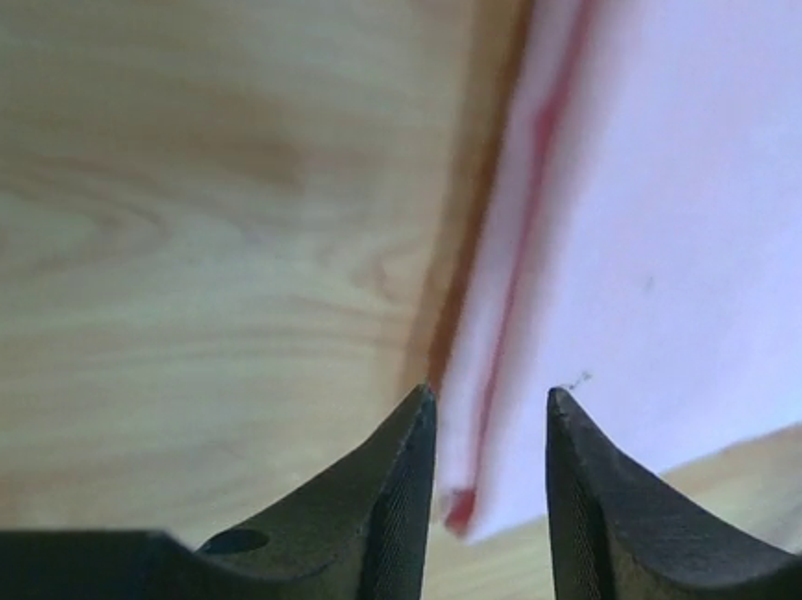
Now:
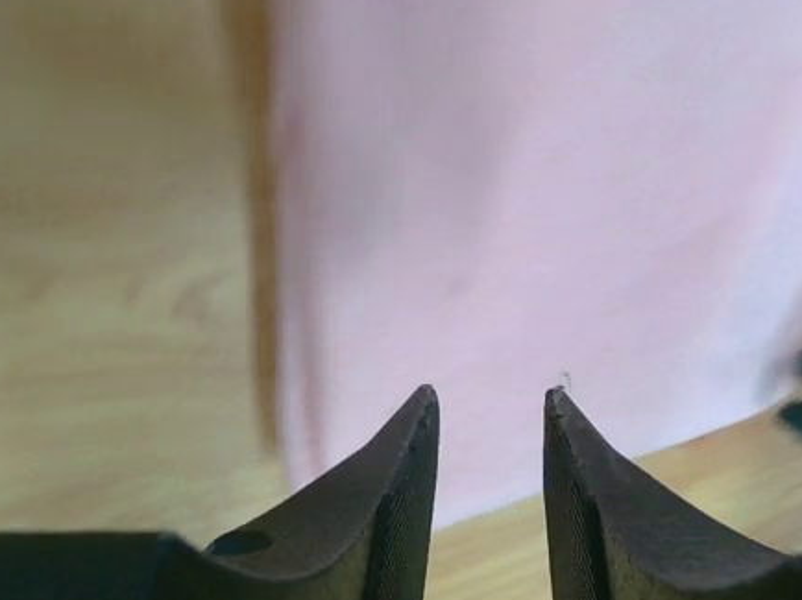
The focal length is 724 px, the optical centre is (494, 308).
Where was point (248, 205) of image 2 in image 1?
[454, 179]
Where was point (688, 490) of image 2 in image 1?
[709, 490]
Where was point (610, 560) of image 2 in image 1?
on the gripper
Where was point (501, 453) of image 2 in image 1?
hidden
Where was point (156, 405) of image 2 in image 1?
[310, 370]
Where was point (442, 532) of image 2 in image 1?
[507, 514]
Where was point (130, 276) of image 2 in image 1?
[329, 236]
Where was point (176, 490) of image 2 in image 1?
[300, 455]
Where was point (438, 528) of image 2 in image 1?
[505, 510]
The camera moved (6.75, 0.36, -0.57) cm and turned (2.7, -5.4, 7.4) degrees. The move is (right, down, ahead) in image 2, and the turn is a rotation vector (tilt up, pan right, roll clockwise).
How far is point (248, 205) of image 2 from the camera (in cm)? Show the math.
In image 1: (454, 179)
Lens distortion: small
With the camera's turn undone = (454, 179) rotated by (-2.7, 5.4, -7.4) degrees = (508, 216)
Parallax in x = 508 - 248 = 260 px
Pixels from centre = 508 - 494 = 14 px
Depth = (focal length * move right - pixels from centre * move ahead) / parallax = (724 * 6.75 - 14 * (-0.57)) / 260 = (4887 - (-7.98)) / 260 = 4894.98 / 260 = 18.8 cm
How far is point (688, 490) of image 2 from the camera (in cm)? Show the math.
In image 1: (709, 490)
Lens distortion: small
With the camera's turn undone = (709, 490) rotated by (-2.7, 5.4, -7.4) degrees = (814, 498)
Parallax in x = 814 - 688 = 126 px
Pixels from centre = 814 - 494 = 320 px
Depth = (focal length * move right - pixels from centre * move ahead) / parallax = (724 * 6.75 - 320 * (-0.57)) / 126 = (4887 - (-182.4)) / 126 = 5069.4 / 126 = 40.2 cm
